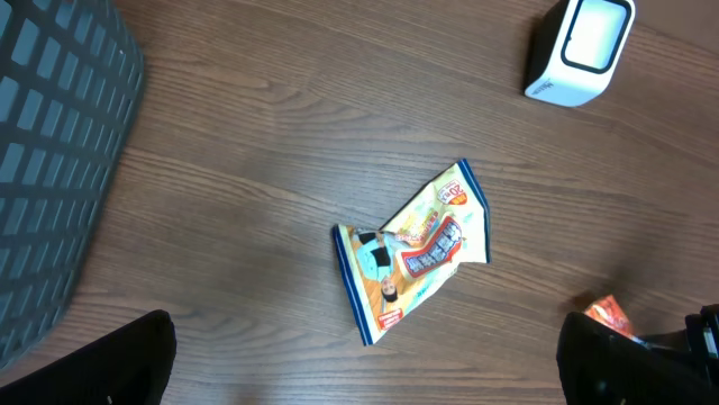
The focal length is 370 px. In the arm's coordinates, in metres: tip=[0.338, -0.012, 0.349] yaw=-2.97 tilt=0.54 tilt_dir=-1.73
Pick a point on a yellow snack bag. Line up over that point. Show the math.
Yellow snack bag: pixel (400, 259)
Where the gripper would land: (302, 246)
Gap right in the image ≈ 0.109 m
Gap up in the image ≈ -0.012 m
Image right, in the arm's axes = (cos(yaw), sin(yaw)) = (cos(-2.97), sin(-2.97)) = (-0.985, -0.171)
Image up, in the arm's axes = (-sin(yaw), cos(yaw)) = (0.171, -0.985)
Move = gap right × image right + gap up × image up = 0.109 × (-0.985, -0.171) + (-0.012) × (0.171, -0.985) = (-0.109, -0.007) m
Target = tip + move = (0.338, -0.012) + (-0.109, -0.007) = (0.229, -0.019) m
Distance to move = √((-0.109)² + (-0.007)²) = 0.109 m
Lined up before moving (within 0.02 m)? 0.109 ≥ 0.02, so no
